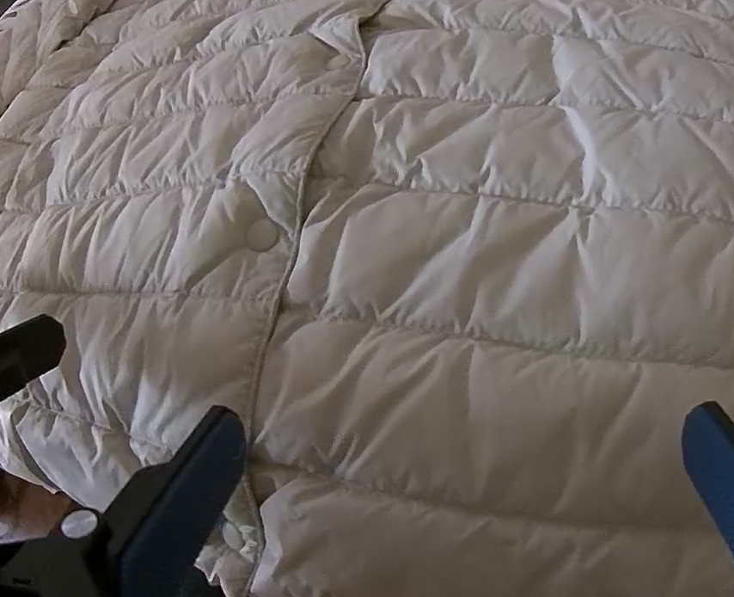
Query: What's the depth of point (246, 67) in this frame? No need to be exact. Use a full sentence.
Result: Seen from the camera, point (246, 67) lies at a depth of 22 cm.
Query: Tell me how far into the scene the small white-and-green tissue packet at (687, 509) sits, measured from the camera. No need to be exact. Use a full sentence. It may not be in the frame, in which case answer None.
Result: None
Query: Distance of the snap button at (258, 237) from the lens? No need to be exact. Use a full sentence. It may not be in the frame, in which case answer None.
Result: From the viewpoint of this photo, the snap button at (258, 237) is 17 cm away.
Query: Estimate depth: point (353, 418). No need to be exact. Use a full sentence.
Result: The camera's distance to point (353, 418) comes out to 14 cm.
